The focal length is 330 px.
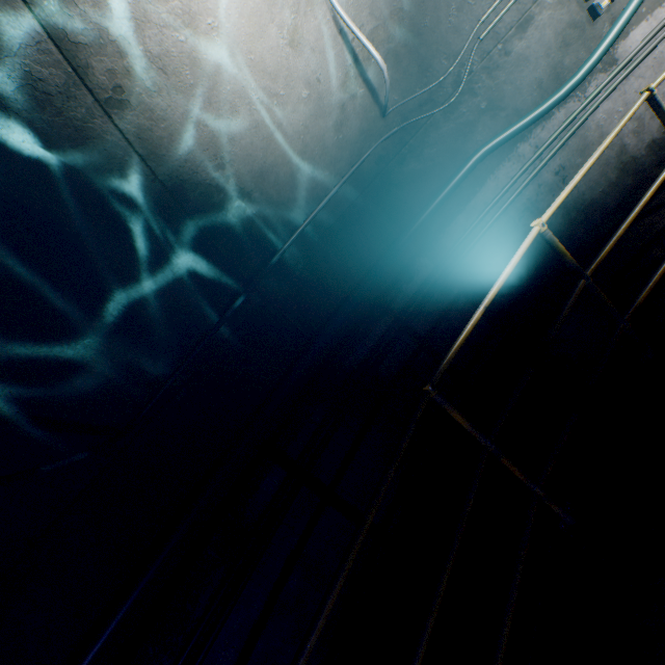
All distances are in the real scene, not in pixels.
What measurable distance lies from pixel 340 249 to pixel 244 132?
1230 mm

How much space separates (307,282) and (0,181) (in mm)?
2008

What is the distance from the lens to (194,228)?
8.01 feet

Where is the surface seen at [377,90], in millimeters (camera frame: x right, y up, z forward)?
(411, 2198, 3025)

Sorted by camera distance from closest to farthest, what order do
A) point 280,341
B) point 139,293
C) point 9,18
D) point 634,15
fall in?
point 9,18 < point 139,293 < point 280,341 < point 634,15

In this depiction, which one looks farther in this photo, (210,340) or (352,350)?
(352,350)

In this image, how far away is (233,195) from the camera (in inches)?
101

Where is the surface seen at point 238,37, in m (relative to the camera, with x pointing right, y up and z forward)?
(-0.61, 1.90, 2.14)

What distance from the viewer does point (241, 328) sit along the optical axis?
2.73 meters

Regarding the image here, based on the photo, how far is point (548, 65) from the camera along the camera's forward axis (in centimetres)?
351

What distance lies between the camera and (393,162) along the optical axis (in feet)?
10.8

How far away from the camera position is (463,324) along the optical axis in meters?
3.64

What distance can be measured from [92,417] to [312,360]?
1.58m

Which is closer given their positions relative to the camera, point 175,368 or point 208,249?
point 175,368

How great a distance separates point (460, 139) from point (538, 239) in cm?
143

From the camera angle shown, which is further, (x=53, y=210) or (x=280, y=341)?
(x=280, y=341)

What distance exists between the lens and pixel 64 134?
170 cm

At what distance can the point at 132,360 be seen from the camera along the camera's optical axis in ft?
7.23

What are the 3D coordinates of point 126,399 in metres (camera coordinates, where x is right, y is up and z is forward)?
(-1.35, -0.44, 2.18)

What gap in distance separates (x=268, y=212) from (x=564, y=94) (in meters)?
3.37

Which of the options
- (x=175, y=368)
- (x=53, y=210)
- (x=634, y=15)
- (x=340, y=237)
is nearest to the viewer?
(x=53, y=210)

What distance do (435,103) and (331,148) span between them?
1.27m

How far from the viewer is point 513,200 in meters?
3.54
